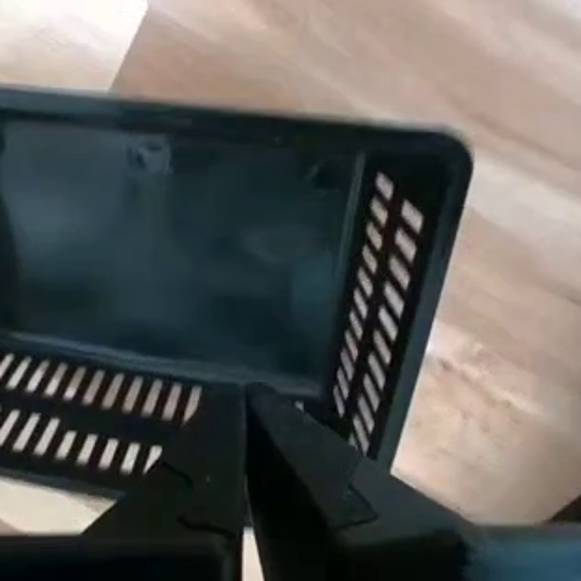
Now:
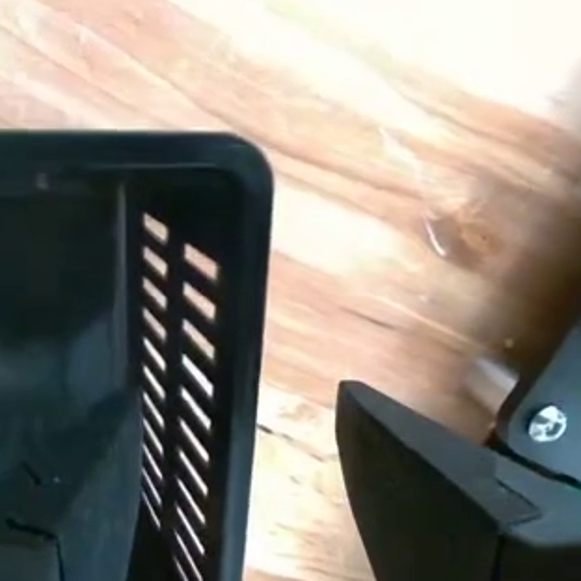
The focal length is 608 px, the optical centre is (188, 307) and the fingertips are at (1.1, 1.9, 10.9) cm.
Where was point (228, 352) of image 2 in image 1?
[416, 288]
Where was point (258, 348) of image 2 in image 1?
[440, 291]
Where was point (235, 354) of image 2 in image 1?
[421, 291]
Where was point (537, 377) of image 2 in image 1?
out of view
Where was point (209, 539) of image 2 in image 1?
[377, 422]
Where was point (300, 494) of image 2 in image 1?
[467, 428]
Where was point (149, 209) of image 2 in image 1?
[383, 169]
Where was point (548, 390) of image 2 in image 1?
out of view
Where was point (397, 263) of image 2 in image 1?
out of view
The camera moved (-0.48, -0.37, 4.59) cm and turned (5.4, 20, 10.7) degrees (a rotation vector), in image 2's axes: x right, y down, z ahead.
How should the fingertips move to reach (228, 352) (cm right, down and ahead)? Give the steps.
Match in image 1: (416, 288)
Lens distortion: small
With the camera's turn undone = (416, 288) rotated by (-5.4, -20, -10.7) degrees = (193, 325)
Parallax in x = 193 - 228 = -35 px
Pixels from centre = 193 - 188 = 5 px
Depth = (focal length × move right - pixels from centre × move ahead) / parallax = (608 × (-0.48) - 5 × 4.59) / (-35) = (-291.84 - 22.95) / (-35) = -314.79 / (-35) = 9.0 cm
Right of the camera = (x - centre x) × depth / focal length = (228 - 188) × 9.0 / 608 = 0.6 cm
Down from the camera = (y - centre y) × depth / focal length = (352 - 307) × 9.0 / 608 = 0.7 cm
Offset = (right, down, depth) - fingertips = (0.6, 0.7, 9.0) - (1.1, 1.9, 10.9) = (-0.5, -1.2, -1.9) cm
If I closed now, would that point be between the fingertips? maybe
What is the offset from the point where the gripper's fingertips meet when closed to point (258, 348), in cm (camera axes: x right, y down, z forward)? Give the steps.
Match in image 1: (440, 291)
Lens distortion: small
With the camera's turn undone = (440, 291) rotated by (-5.4, -20, -10.7) degrees = (214, 324)
Parallax in x = 214 - 258 = -44 px
Pixels from centre = 214 - 188 = 26 px
Depth = (focal length × move right - pixels from centre × move ahead) / parallax = (608 × (-0.48) - 26 × 4.59) / (-44) = (-291.84 - 119.34) / (-44) = -411.18 / (-44) = 9.3 cm
Right of the camera = (x - centre x) × depth / focal length = (258 - 188) × 9.3 / 608 = 1.1 cm
Down from the camera = (y - centre y) × depth / focal length = (348 - 307) × 9.3 / 608 = 0.6 cm
Offset = (right, down, depth) - fingertips = (1.1, 0.6, 9.3) - (1.1, 1.9, 10.9) = (0.0, -1.3, -1.6) cm
If I closed now, would that point be between the fingertips? maybe
